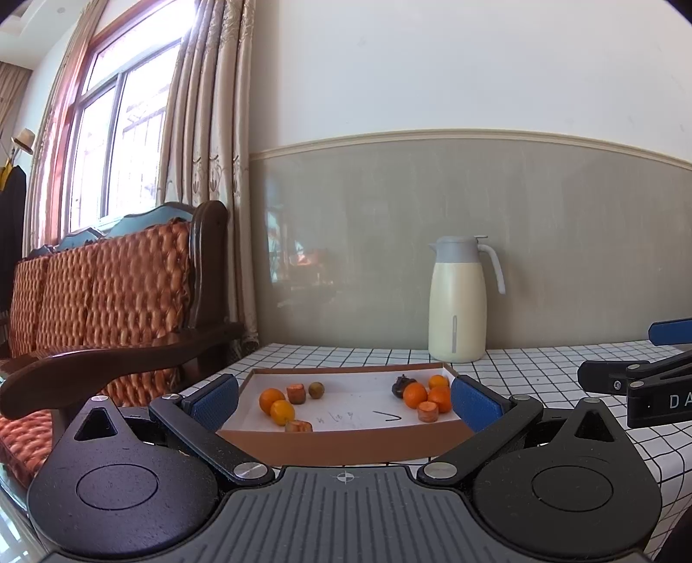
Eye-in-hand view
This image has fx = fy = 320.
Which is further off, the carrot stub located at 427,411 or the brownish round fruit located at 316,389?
Of the carrot stub located at 427,411 and the brownish round fruit located at 316,389, the more remote from the camera is the brownish round fruit.
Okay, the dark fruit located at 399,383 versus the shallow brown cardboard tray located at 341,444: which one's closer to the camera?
When the dark fruit located at 399,383 and the shallow brown cardboard tray located at 341,444 are compared by distance to the camera, the closer is the shallow brown cardboard tray.
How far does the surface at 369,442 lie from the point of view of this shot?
The scene depth at the surface at 369,442 is 319 mm.
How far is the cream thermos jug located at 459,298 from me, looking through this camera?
The distance between the camera and the cream thermos jug located at 459,298 comes out to 648 mm.
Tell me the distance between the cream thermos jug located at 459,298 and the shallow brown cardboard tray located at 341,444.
The real-world distance between the cream thermos jug located at 459,298 and the shallow brown cardboard tray located at 341,444 is approximately 439 mm.
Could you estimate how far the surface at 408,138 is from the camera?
The distance between the camera and the surface at 408,138 comes out to 771 mm.
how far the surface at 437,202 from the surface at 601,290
Going straight from the surface at 437,202 to the surface at 601,290 covers 523 mm.
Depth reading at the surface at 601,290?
The image puts the surface at 601,290 at a depth of 675 mm.
